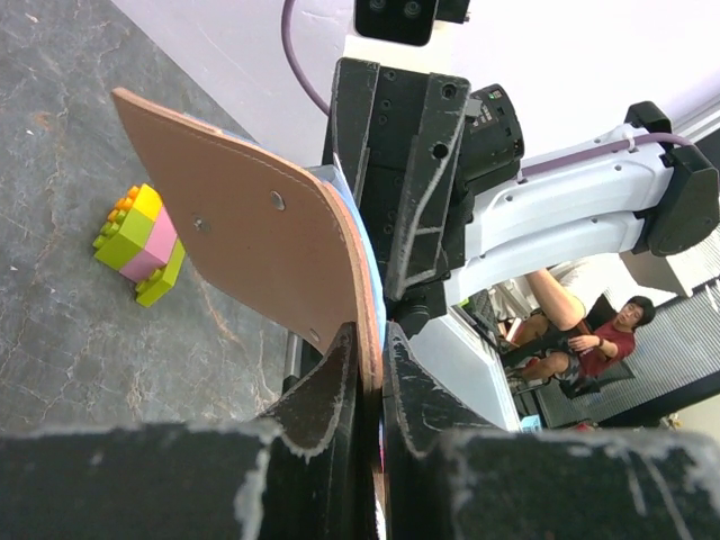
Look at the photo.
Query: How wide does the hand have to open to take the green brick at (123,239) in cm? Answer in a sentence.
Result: The real width of the green brick at (123,239) is roughly 4.4 centimeters.
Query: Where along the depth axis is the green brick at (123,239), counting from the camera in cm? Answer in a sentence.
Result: In camera coordinates, the green brick at (123,239) has a depth of 32.9 centimeters.
